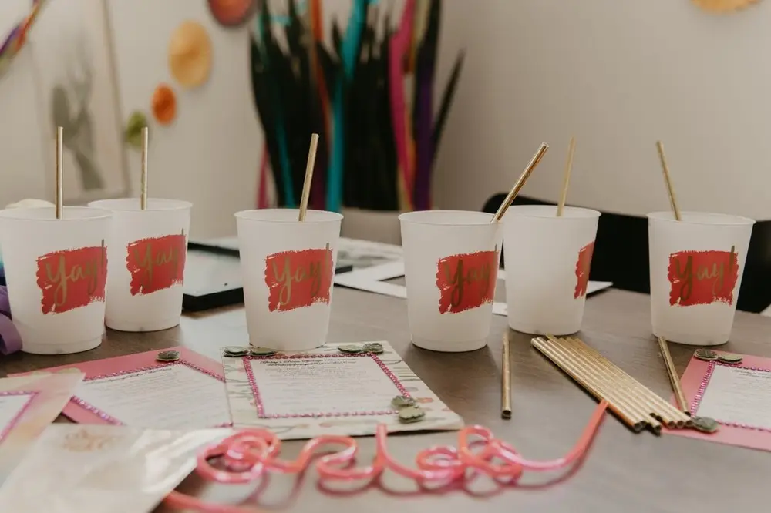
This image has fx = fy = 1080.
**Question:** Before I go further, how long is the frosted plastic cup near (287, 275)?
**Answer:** 11.6 centimeters

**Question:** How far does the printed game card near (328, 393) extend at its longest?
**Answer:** 17.4 centimeters

